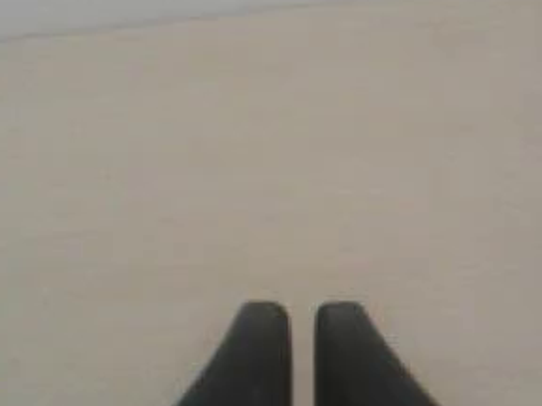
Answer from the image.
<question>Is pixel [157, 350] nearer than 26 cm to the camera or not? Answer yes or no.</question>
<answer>no</answer>
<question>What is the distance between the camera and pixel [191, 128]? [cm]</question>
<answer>around 54.0 cm</answer>
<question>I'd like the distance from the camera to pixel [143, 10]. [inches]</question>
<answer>around 26.4 in</answer>
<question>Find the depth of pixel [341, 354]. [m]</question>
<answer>around 0.102 m</answer>
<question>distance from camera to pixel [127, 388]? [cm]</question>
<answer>around 37.7 cm</answer>
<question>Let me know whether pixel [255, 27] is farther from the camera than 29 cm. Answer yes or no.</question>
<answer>yes</answer>
